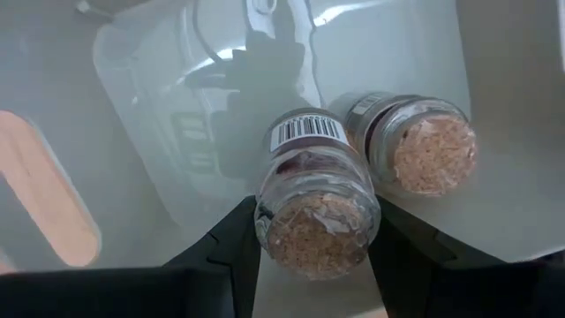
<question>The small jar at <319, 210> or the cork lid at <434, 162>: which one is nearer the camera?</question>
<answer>The small jar.</answer>
